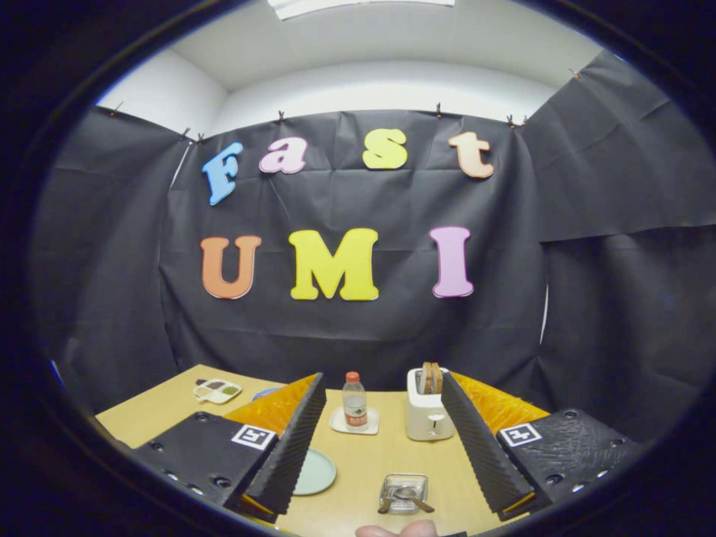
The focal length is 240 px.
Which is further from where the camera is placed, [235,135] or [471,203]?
[235,135]

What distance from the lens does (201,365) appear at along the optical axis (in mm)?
821

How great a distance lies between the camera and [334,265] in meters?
0.93

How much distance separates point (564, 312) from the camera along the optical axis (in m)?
0.62

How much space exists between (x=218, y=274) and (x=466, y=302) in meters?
1.07

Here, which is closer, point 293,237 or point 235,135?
point 293,237

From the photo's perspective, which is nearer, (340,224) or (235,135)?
(340,224)

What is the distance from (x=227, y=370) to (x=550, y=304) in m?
1.46

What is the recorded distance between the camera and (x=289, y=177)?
96.5 cm

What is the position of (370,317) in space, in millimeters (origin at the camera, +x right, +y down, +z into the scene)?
(44, 209, 882)

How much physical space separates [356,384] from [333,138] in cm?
111.3

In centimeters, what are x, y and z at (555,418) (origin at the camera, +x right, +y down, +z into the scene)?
(7.4, 6.8, 4.9)

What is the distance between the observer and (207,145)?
1057mm

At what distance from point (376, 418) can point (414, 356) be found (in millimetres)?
357

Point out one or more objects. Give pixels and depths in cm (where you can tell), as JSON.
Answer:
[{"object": "pale green plate", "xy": [315, 470]}, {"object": "small wire cutlery holder", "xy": [403, 492]}, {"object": "white toaster", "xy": [426, 406], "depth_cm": 39.5}, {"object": "small sectioned dish", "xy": [216, 390], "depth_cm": 62.0}, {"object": "small bottle", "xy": [353, 402], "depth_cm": 47.3}]

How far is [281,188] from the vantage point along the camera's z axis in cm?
96.4

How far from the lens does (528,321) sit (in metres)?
0.76

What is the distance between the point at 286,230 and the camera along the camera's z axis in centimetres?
95.2
